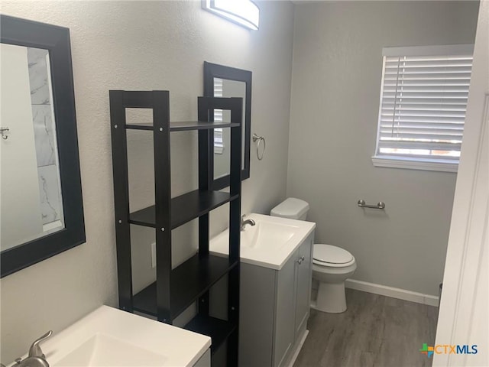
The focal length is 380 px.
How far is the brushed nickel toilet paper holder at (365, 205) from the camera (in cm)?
324.4
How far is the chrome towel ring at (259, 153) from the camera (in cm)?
282.8
